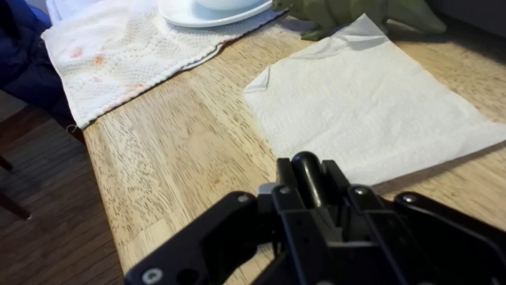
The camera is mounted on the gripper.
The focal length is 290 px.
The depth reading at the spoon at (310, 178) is 0.153 metres.
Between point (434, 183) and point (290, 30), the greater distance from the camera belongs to point (290, 30).
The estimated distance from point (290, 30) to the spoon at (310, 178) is 0.208 metres.
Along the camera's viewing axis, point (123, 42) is 0.356 metres out.
